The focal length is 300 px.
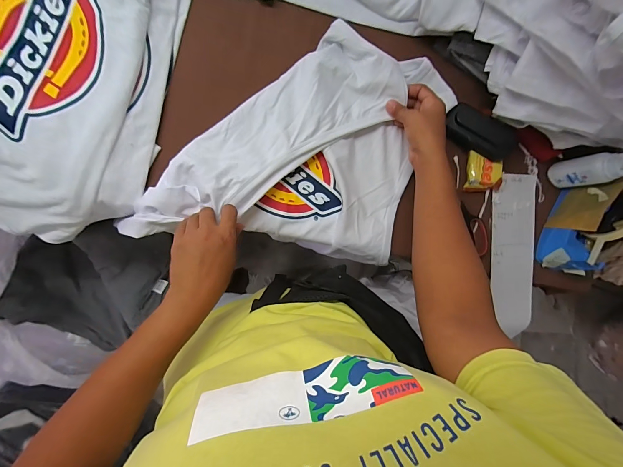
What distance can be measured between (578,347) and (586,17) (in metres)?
1.766

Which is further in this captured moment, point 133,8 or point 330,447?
point 133,8

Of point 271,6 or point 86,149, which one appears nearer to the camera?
point 86,149

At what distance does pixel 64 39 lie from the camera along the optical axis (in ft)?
1.222

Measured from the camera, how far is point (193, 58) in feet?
1.394

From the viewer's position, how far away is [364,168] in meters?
0.465

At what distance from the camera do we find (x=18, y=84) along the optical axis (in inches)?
13.83

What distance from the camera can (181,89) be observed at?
0.424 metres

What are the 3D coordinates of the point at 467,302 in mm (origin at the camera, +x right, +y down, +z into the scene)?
(172, 76, 326)

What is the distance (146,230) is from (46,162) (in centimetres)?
13.7

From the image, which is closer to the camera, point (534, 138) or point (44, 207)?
point (44, 207)

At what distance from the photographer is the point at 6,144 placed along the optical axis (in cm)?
35.4

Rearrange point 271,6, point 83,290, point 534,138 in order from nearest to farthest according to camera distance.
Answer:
1. point 271,6
2. point 534,138
3. point 83,290

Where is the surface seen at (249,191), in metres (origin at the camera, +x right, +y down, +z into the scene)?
(-0.085, -0.058, 0.407)

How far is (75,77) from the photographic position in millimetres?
371

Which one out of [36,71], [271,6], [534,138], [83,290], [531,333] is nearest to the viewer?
[36,71]

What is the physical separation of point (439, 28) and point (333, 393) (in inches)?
19.60

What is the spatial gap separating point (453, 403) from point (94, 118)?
479mm

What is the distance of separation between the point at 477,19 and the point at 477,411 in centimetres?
47.9

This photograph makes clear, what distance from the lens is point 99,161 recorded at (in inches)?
14.99

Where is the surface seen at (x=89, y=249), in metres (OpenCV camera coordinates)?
(-0.507, 0.036, 0.673)

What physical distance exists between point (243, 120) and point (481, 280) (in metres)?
0.370

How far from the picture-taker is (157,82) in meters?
0.408
